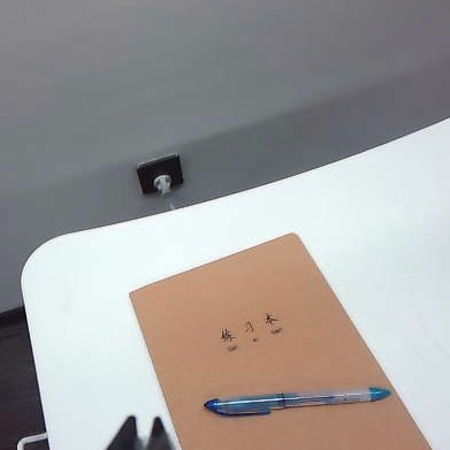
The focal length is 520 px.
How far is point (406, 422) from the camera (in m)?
0.422
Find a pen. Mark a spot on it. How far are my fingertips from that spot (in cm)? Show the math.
Where the fingertips would meet: pixel (141, 437), depth ≈ 9.5 cm
Pen: pixel (237, 405), depth ≈ 43.6 cm
Ahead = object depth - fingertip depth = 43.6 - 9.5 = 34.1 cm
Right of the fingertips ≈ 4.7 cm
Down from the fingertips ≈ 11.0 cm
Total distance = √(ahead² + right² + down²) = √(34.1² + 4.7² + 11.0²) = 36.1 cm
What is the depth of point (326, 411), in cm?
43.3
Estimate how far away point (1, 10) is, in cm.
70.5
